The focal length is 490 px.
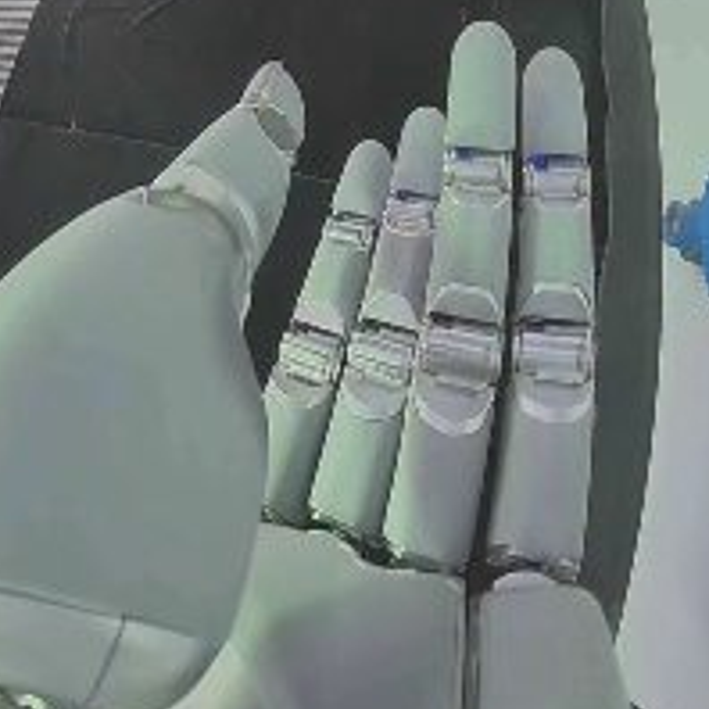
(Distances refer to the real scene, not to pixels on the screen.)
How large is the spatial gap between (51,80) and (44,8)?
224 mm

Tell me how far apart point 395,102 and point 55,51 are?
0.783 metres

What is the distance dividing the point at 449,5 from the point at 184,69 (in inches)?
19.65

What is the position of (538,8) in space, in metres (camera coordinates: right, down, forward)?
(0.345, -0.448, 0.737)

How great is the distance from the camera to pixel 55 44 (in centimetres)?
86.0

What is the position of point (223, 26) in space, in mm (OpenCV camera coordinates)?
(-229, -497, 801)

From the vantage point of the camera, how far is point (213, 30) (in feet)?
2.630

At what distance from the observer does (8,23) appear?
94.8 cm

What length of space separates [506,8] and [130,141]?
2.329ft

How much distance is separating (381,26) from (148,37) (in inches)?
18.72

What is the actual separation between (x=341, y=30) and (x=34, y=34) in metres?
0.783

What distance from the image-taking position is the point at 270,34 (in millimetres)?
785

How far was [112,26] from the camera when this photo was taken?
2.755 ft

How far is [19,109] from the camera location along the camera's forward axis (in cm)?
84.4

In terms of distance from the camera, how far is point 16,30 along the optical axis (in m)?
0.939

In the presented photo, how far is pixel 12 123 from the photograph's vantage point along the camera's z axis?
83.4 cm

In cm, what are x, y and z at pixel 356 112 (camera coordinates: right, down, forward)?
(1.2, -30.7, 74.3)

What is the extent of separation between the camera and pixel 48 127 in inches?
32.18
